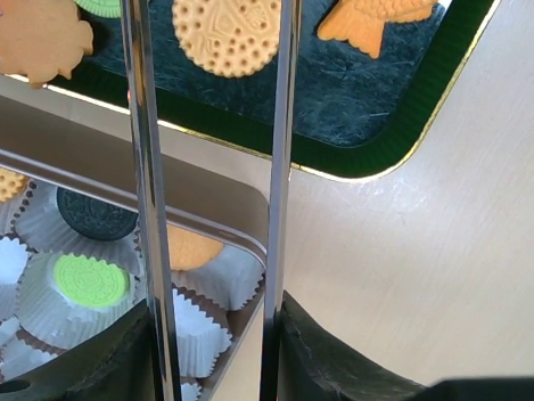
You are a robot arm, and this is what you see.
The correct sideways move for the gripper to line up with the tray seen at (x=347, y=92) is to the right.
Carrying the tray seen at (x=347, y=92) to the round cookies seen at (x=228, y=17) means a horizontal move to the left in the frame.
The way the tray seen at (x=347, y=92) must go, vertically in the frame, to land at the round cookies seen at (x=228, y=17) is up.
